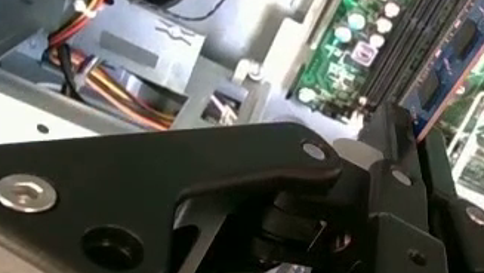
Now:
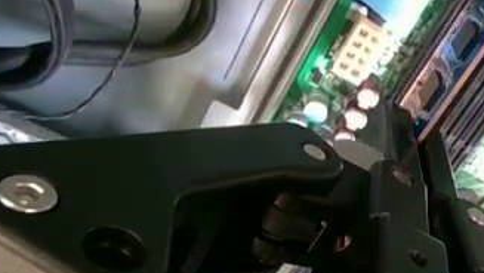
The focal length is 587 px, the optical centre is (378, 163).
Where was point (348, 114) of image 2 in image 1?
[378, 22]
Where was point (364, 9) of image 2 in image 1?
out of view
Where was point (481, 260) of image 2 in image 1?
on the gripper
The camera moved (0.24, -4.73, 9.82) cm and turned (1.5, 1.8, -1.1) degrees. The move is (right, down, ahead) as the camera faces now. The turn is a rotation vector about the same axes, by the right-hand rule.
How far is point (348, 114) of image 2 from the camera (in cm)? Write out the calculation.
Match in image 1: (378, 22)
Lens distortion: small
Corrected for the turn = (378, 22) rotated by (-1.5, -1.8, 1.1) degrees = (362, 38)
Disparity in y = 38 − 114 = -76 px
Pixels from centre = 38 − 163 = -125 px
Depth = (focal length × move down − pixels from centre × move ahead) / disparity = (587 × (-4.73) − (-125) × 9.82) / (-76) = (-2776.51 − (-1227.5)) / (-76) = -1549.01 / (-76) = 20.4 cm
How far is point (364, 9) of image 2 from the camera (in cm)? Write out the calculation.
Match in image 1: out of view, so can't triangulate
Estimated depth ≈ 18.3 cm
